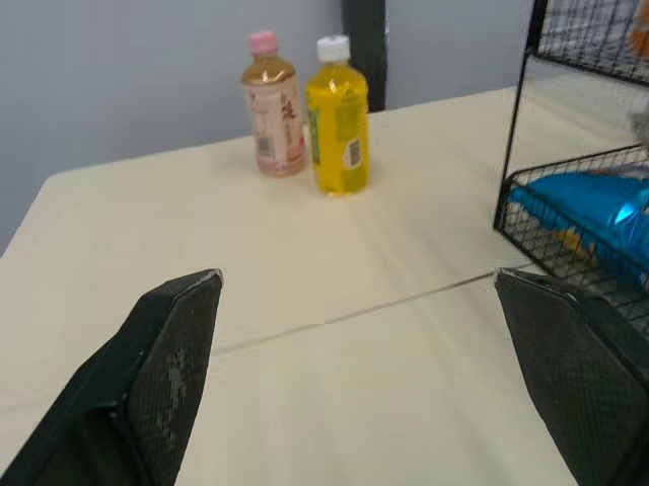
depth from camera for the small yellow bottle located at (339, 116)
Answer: Depth: 37.9 centimetres.
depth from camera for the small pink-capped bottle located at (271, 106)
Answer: Depth: 43.0 centimetres.
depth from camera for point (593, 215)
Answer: Depth: 26.8 centimetres.
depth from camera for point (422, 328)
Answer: Depth: 28.2 centimetres.
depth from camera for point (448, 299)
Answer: Depth: 30.1 centimetres.
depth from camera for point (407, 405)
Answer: Depth: 23.8 centimetres.
